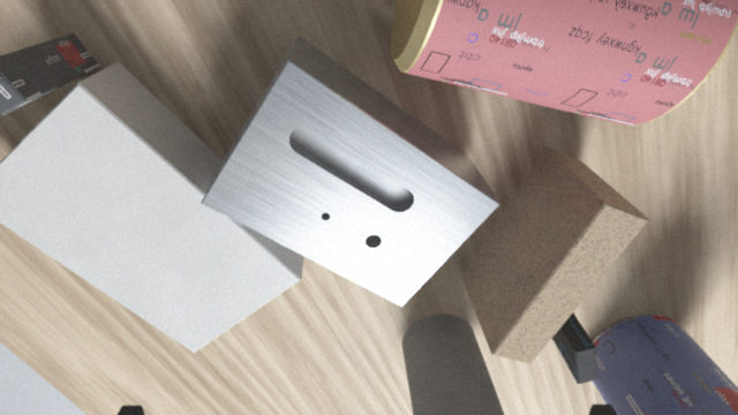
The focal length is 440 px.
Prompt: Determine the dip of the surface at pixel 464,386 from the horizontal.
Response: 90 degrees

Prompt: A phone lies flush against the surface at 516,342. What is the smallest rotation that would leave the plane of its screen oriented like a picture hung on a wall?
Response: 90 degrees

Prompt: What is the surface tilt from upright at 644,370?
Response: 0 degrees

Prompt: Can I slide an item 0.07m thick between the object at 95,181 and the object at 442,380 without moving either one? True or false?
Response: true

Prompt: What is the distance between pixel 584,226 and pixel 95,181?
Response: 0.22m

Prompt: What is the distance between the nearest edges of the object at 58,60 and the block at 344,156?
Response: 0.07m

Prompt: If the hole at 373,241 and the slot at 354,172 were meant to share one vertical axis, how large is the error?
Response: 0.04m

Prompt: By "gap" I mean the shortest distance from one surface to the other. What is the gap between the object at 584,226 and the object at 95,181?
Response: 0.11m

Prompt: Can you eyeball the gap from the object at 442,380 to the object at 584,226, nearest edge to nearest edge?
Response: 0.03m

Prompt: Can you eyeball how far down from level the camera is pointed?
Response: 60 degrees

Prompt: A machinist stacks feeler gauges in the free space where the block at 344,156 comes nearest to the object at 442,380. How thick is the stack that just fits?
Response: 0.07m

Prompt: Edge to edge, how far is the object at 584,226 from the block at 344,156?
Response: 0.04m

